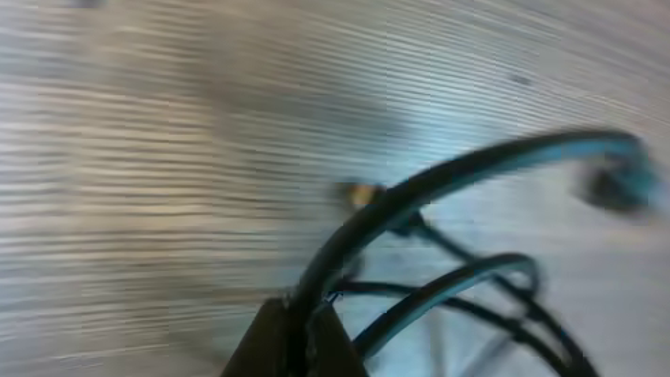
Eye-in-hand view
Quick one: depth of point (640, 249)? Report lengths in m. 0.303 m
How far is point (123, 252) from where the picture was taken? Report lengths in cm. 13.5 cm
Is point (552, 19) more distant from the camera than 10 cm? Yes
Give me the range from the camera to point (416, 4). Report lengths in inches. 6.6 in
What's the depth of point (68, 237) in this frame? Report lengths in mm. 126 mm
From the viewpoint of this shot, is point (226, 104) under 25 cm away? Yes
